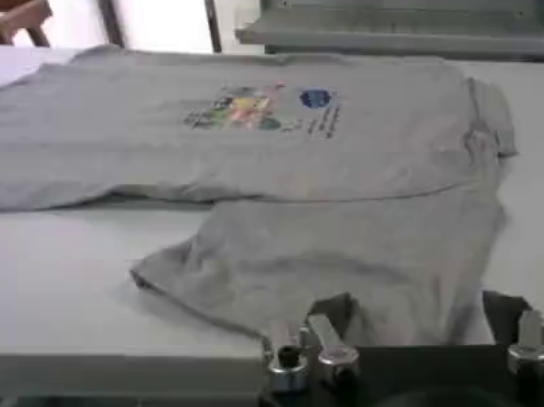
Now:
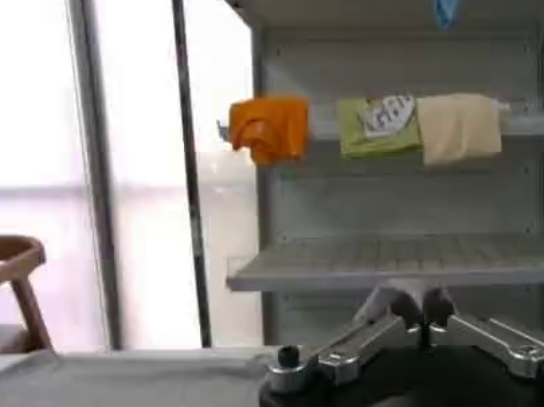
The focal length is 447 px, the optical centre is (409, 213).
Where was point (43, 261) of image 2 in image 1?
[50, 12]
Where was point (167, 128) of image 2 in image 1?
out of view
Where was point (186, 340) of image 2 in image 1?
hidden
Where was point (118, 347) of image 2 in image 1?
hidden
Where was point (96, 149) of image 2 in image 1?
out of view
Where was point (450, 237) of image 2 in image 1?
[445, 12]
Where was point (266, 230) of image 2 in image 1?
out of view
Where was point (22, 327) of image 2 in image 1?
hidden
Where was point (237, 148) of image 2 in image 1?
out of view
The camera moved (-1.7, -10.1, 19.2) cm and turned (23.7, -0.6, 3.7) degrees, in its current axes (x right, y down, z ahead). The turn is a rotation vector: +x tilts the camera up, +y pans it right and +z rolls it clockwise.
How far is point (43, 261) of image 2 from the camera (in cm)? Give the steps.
In image 1: (50, 12)
Lens distortion: too large to triangulate
Depth by eye ~ 144.6 cm
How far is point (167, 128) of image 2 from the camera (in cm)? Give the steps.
In image 1: out of view, so can't triangulate
Depth by eye ~ 164.0 cm
